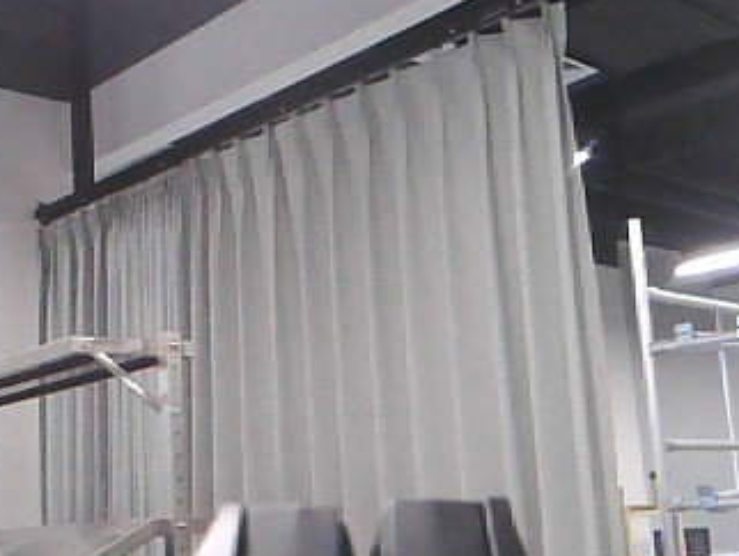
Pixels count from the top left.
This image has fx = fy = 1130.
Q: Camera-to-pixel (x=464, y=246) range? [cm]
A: about 337 cm
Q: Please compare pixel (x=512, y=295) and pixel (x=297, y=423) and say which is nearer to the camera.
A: pixel (x=512, y=295)
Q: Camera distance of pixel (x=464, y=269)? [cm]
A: about 335 cm
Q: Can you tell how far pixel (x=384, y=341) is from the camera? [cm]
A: about 353 cm
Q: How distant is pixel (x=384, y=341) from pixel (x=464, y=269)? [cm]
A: about 37 cm
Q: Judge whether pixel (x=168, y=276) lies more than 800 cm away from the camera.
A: no
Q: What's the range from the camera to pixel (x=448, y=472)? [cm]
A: about 321 cm
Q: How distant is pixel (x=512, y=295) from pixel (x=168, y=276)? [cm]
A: about 177 cm
